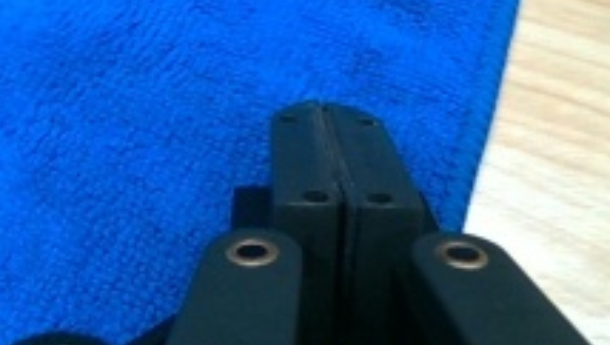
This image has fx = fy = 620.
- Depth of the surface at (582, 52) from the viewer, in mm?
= 153
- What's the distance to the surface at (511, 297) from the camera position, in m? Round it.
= 0.06
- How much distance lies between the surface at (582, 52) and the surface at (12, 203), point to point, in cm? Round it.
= 13
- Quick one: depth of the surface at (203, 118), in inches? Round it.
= 5
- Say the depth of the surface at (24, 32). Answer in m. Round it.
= 0.13
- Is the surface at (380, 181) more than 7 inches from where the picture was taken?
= no
